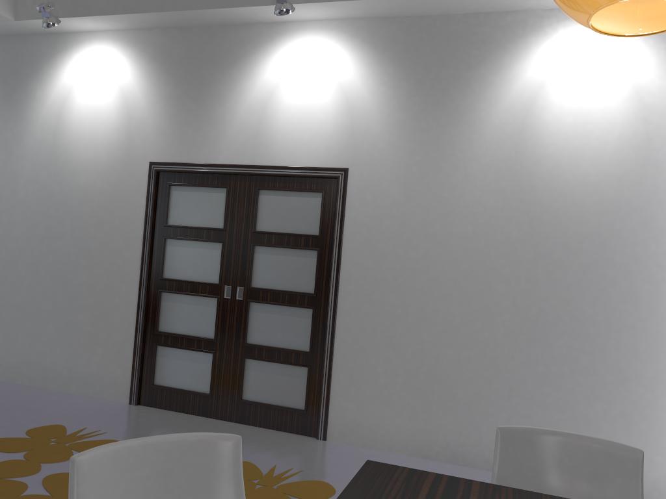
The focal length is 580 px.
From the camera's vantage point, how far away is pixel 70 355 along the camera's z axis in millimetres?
5074

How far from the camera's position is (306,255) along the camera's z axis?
447 cm

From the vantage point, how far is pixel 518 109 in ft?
13.1

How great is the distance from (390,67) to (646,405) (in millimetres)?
2895

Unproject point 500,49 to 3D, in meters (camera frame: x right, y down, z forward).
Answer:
(1.17, -1.40, 4.04)

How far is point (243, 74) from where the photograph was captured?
183 inches

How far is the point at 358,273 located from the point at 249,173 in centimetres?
119

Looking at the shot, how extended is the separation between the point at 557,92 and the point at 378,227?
1.53m

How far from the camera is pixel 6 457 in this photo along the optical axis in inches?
139

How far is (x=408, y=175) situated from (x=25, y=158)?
356 cm

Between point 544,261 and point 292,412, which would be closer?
point 544,261

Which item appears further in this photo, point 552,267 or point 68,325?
point 68,325

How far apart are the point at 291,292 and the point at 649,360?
251 centimetres

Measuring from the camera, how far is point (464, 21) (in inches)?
162

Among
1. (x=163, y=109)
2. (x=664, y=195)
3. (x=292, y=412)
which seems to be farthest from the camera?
(x=163, y=109)

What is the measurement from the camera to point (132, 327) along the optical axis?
489 cm

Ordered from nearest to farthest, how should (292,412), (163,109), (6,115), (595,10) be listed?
(595,10), (292,412), (163,109), (6,115)

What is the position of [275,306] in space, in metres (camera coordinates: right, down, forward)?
(-0.45, 0.45, 4.54)

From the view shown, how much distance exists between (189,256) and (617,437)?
11.2 ft

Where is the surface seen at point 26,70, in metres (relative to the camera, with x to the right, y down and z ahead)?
(-2.84, -1.66, 5.34)

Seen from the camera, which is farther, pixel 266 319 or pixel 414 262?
pixel 266 319

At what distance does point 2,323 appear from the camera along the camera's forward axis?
5322 millimetres

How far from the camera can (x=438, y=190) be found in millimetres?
4141
